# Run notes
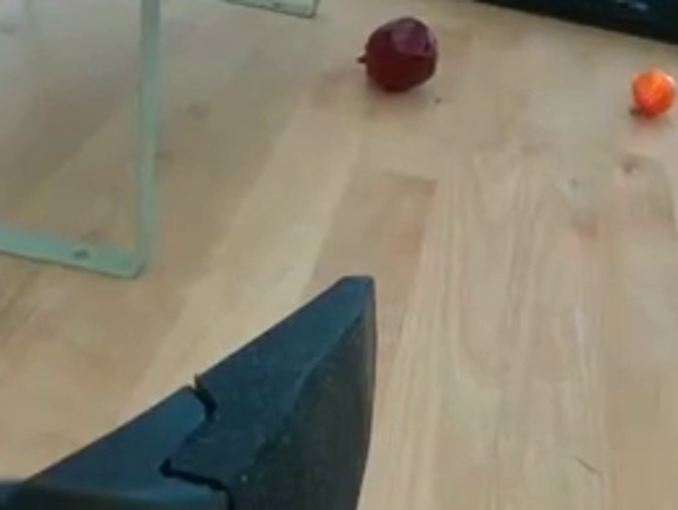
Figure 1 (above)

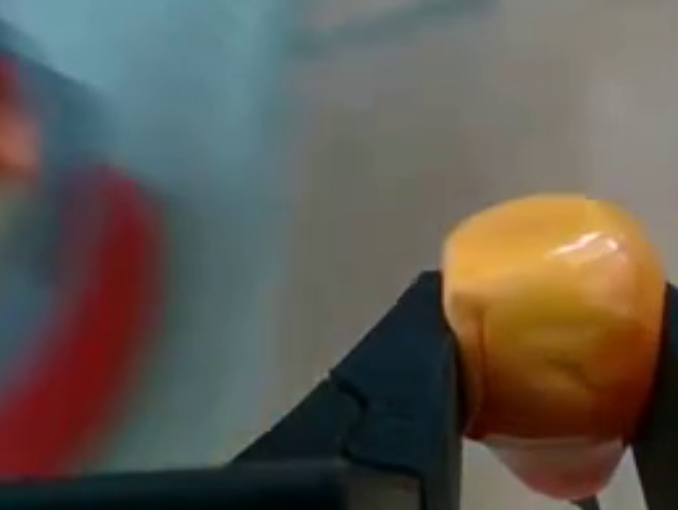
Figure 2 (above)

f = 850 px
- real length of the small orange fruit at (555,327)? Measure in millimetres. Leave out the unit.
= 36
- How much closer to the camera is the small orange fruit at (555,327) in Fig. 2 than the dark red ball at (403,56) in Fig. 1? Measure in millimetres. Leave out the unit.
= 451
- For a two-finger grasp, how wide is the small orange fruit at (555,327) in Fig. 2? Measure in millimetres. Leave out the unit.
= 20
